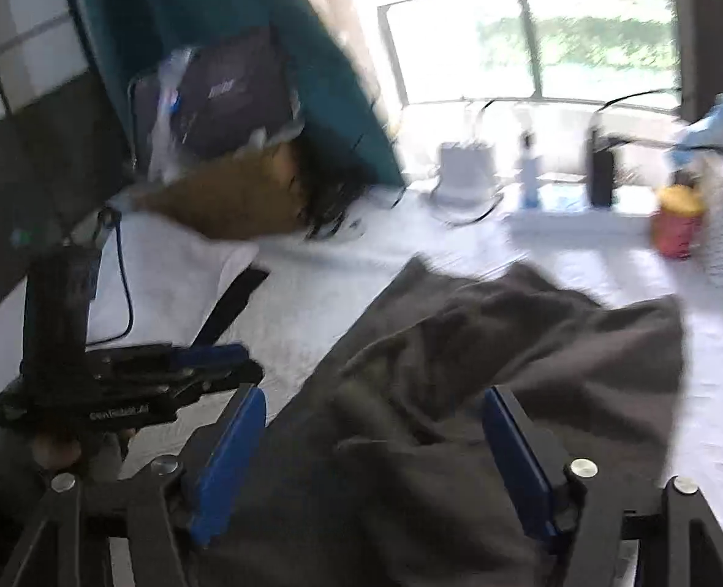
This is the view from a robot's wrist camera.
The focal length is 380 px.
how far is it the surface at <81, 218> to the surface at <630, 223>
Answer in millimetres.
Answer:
around 791 millimetres
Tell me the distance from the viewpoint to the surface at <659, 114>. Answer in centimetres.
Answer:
around 114.4 centimetres
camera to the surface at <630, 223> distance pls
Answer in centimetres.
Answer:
around 33.3 centimetres
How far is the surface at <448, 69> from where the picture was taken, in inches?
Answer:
around 66.5 inches
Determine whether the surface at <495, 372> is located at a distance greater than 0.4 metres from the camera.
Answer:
no
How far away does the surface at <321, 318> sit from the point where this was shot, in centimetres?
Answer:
around 36.7 centimetres
